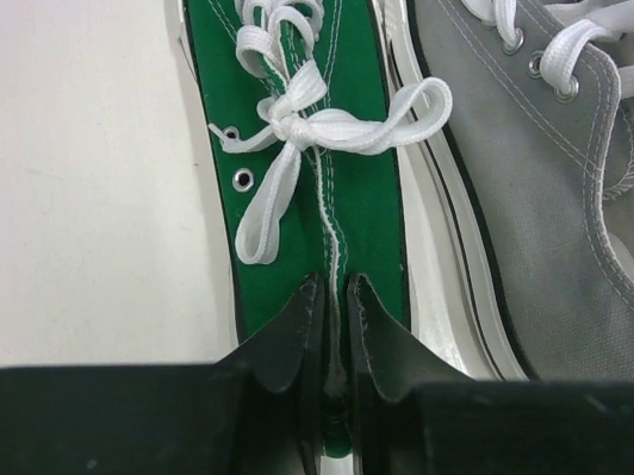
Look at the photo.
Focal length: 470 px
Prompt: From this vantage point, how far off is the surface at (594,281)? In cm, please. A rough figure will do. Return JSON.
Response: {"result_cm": 14}

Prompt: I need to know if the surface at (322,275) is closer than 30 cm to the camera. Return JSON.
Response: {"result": true}

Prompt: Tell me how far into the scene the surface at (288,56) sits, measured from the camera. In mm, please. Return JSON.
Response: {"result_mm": 143}

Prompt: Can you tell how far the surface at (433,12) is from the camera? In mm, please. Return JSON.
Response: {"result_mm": 197}

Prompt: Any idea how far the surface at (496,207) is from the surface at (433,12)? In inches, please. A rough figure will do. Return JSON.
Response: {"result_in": 4}

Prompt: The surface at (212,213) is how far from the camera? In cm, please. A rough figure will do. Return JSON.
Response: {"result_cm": 20}

